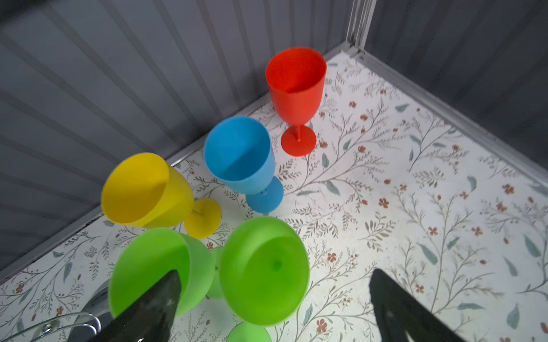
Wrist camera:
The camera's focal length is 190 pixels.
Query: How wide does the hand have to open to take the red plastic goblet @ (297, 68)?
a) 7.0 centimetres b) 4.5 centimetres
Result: a) 7.0 centimetres
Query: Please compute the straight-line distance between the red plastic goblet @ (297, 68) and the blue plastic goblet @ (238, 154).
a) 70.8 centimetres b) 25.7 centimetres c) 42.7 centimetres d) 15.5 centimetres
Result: d) 15.5 centimetres
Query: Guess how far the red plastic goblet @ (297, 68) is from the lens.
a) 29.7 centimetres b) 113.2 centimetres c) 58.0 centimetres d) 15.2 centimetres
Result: a) 29.7 centimetres
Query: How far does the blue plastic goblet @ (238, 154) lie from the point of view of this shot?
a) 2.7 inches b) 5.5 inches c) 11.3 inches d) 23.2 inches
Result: c) 11.3 inches
